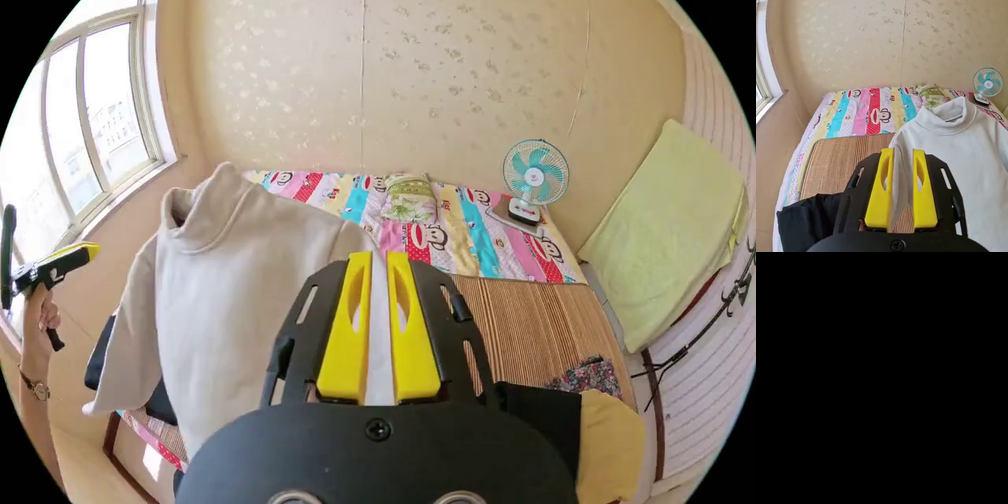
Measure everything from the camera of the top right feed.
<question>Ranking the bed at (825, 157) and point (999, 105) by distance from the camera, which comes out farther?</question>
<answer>Between the bed at (825, 157) and point (999, 105), the more distant from the lens is point (999, 105).</answer>
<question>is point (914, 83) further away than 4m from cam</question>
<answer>no</answer>
